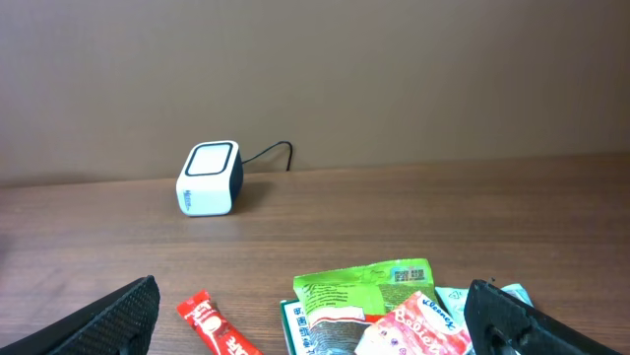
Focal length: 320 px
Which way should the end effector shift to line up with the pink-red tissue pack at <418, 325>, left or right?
right
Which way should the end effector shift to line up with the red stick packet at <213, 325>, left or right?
left
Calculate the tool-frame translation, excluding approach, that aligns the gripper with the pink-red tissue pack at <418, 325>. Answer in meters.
0.079 to the right and 0.128 down
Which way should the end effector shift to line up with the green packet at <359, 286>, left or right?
right
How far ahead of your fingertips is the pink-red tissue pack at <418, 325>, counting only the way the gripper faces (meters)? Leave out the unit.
0.098
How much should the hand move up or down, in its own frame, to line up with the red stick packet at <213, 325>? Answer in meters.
0.182 down
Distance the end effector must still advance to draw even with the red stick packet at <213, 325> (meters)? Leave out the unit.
0.142
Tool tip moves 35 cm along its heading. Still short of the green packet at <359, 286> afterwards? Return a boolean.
False
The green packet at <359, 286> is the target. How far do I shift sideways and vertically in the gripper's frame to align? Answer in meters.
0.042 to the right and 0.139 down
